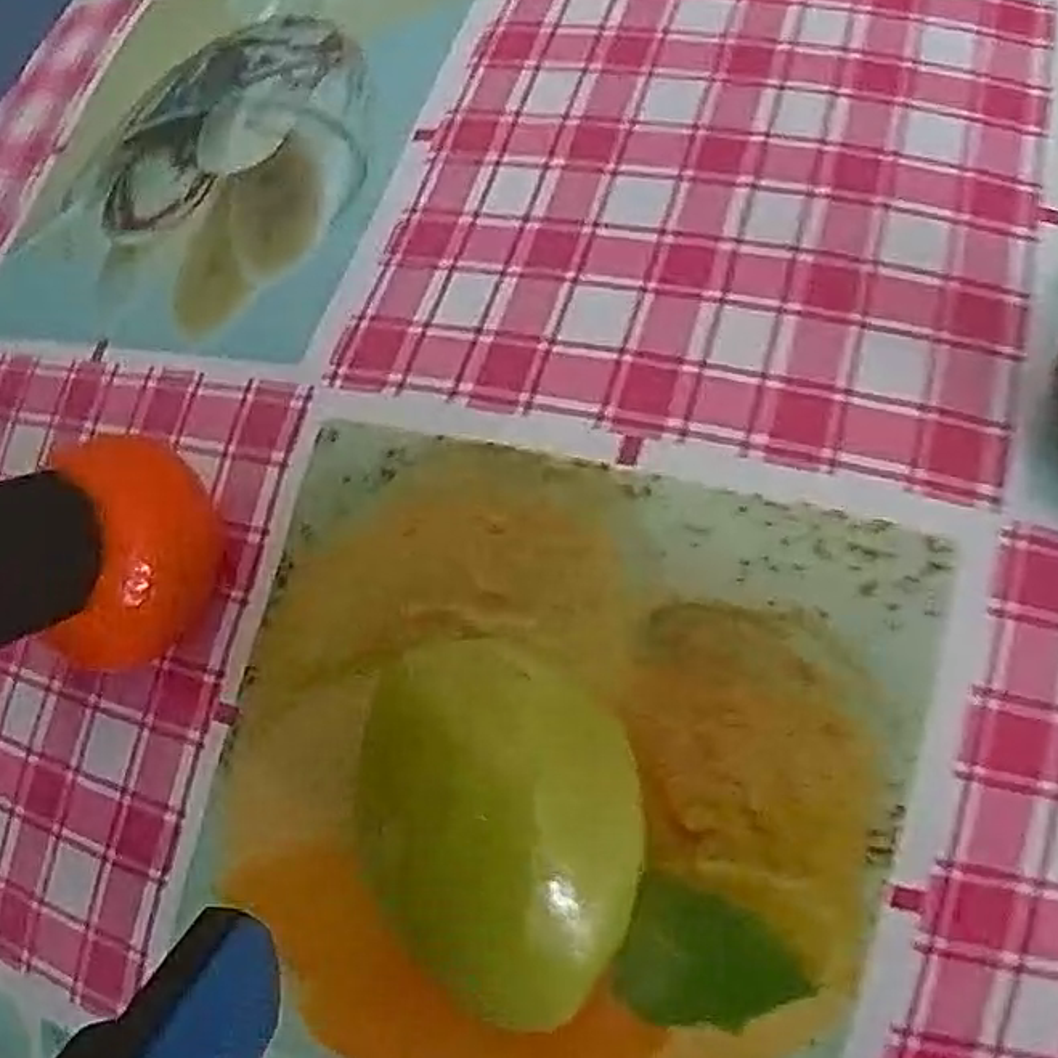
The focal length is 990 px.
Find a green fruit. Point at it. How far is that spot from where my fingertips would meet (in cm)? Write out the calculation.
Where the fingertips would meet: pixel (683, 909), depth ≈ 12.9 cm
Green fruit: pixel (503, 829), depth ≈ 11.9 cm
Forward = object depth − fingertip depth = 11.9 − 12.9 = -1.0 cm
Right of the fingertips ≈ -2.2 cm
Down from the fingertips ≈ -1.3 cm
Distance = √(forward² + right² + down²) = √((-1.0)² + (-2.2)² + (-1.3)²) = 2.7 cm
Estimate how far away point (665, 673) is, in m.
0.153
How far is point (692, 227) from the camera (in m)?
0.171
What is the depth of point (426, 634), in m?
0.160
